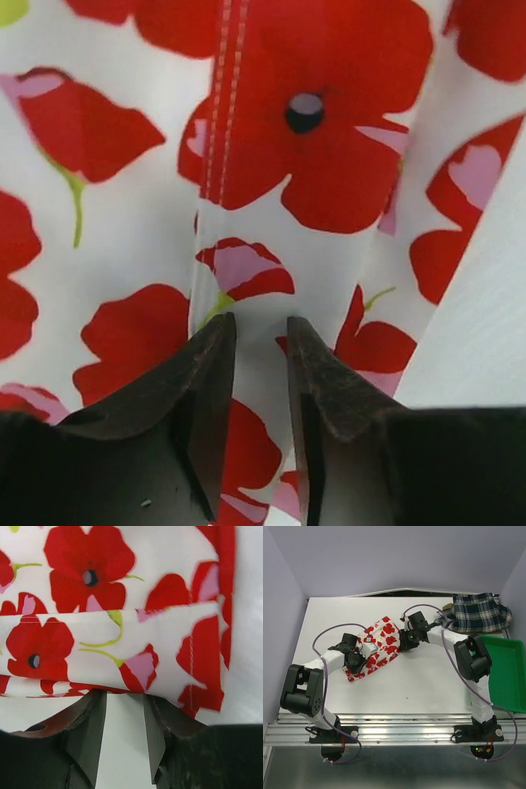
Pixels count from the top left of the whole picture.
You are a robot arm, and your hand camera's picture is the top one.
distance from fingertips to the red-poppy cloth seen at 64,154?
Answer: The gap from the gripper tips to the red-poppy cloth seen at 64,154 is around 0.073 meters.
